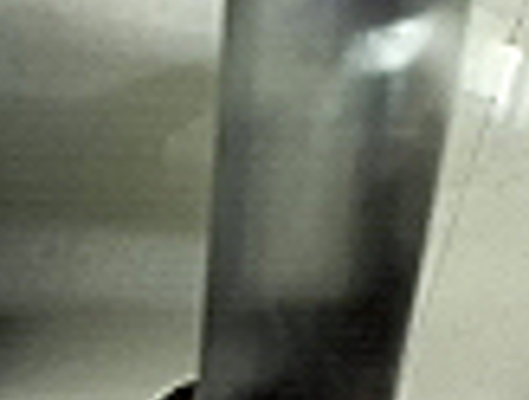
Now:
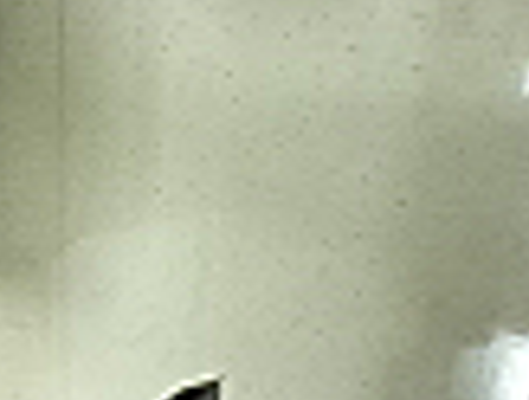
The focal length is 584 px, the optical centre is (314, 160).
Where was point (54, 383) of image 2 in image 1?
hidden
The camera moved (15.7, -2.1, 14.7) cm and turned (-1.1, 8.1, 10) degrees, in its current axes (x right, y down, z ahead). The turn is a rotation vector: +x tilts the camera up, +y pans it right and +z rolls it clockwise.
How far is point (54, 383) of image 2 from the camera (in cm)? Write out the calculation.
Match in image 1: hidden, so can't triangulate
Estimated depth ~ 85.8 cm
